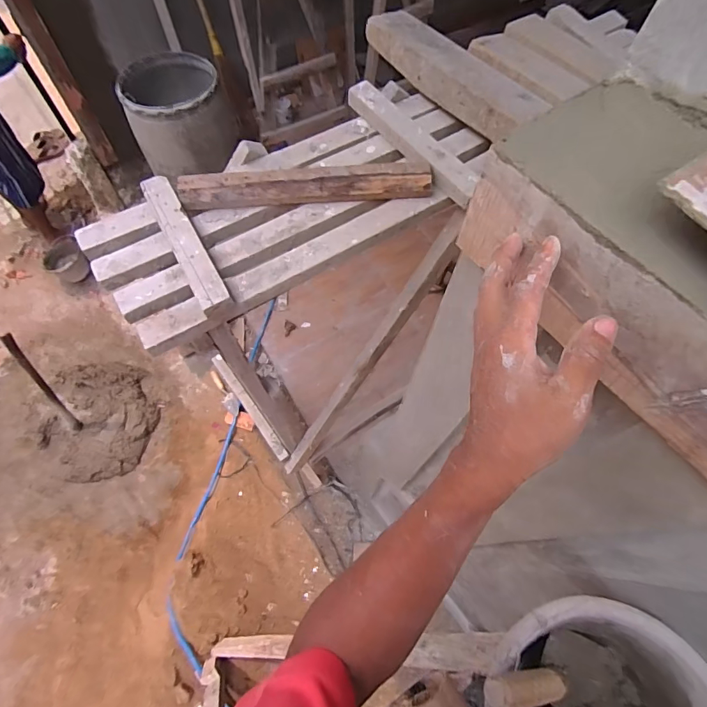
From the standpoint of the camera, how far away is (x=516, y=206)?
0.981 feet

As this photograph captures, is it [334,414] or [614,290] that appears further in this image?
[334,414]

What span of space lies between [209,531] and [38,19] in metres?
2.366

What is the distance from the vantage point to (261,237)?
82.1 cm

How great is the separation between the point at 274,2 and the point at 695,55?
2609mm

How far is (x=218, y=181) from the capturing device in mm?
836

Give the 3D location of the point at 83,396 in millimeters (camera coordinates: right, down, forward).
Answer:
(-1379, 223, 2142)

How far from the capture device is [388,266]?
7.407 feet

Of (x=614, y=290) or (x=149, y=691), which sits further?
(x=149, y=691)

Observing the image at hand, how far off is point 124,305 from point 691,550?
2.799 feet

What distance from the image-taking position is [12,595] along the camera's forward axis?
1767mm

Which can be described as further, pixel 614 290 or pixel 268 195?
pixel 268 195

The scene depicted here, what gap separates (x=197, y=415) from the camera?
7.120 feet

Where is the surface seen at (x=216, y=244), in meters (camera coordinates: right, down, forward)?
(-0.274, -0.218, 0.852)

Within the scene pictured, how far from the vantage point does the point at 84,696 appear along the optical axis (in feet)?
4.962

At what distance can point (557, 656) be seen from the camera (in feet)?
1.807

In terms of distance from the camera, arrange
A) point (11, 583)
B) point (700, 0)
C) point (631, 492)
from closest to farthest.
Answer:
point (700, 0), point (631, 492), point (11, 583)

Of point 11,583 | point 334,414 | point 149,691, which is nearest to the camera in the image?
point 334,414

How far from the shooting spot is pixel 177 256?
772mm

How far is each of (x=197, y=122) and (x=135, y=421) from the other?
1.422 metres

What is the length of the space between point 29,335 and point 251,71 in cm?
183.1

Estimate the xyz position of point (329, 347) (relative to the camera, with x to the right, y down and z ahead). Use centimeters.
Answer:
(-12.7, -2.8, 219.1)
